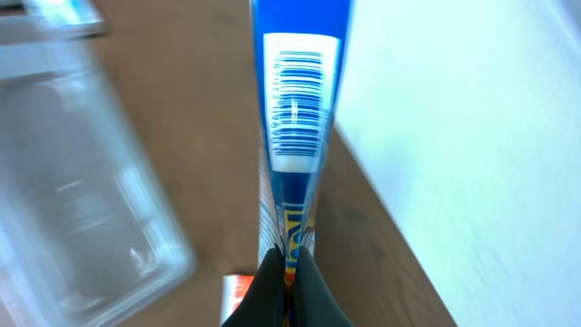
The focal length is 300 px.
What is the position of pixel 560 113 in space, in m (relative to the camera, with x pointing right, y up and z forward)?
(0.322, 0.057, 0.344)

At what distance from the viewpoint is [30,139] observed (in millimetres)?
353

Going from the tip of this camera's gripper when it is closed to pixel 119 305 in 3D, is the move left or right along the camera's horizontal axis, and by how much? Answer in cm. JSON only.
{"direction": "left", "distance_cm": 20.0}

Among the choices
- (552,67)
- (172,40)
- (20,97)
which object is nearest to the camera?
(552,67)

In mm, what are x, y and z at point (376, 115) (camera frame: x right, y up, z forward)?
(158, 83, 527)

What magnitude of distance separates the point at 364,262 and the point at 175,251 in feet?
1.084

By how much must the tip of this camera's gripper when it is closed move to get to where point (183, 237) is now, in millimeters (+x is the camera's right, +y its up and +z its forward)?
(-143, -69, 309)

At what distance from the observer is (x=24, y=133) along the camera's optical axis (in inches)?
13.86

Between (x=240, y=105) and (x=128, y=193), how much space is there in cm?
22.5

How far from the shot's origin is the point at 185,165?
434 mm

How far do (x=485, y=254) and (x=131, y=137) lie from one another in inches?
23.28

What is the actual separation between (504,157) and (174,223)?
467 mm

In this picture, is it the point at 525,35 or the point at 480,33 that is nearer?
the point at 525,35

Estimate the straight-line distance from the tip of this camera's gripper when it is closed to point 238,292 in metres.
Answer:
0.360

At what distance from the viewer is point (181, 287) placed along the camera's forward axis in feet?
1.259

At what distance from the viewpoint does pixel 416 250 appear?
0.599m

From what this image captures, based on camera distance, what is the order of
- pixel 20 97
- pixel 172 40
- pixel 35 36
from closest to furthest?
pixel 20 97 < pixel 35 36 < pixel 172 40

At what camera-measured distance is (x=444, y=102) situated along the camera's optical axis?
17.03 inches

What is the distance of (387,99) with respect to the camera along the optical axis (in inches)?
19.60

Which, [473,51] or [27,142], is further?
[473,51]

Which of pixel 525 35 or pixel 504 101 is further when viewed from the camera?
pixel 504 101

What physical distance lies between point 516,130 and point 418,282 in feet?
1.153

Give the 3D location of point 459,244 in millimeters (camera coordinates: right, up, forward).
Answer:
(307, -147, 522)

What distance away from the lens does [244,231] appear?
448 millimetres

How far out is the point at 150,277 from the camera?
1.214 feet

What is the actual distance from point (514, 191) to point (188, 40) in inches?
22.05

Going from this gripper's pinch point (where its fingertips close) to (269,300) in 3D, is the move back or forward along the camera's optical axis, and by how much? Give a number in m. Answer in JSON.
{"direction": "back", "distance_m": 0.026}
